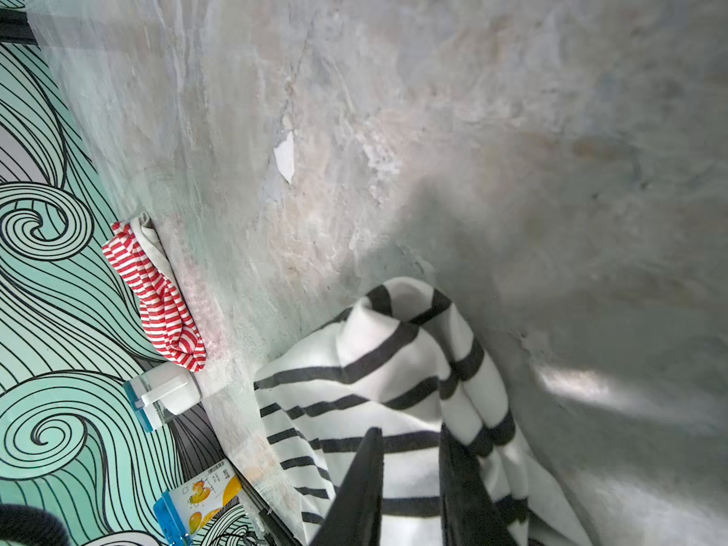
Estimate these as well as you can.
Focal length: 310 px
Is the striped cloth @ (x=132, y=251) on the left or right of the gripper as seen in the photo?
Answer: left
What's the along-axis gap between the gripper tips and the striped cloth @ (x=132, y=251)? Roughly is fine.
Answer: approx. 26 cm
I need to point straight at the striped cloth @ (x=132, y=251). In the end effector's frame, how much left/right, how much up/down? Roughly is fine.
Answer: left: 31 cm / down: 5 cm
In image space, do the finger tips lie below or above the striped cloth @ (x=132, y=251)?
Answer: below
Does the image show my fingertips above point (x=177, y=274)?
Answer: no
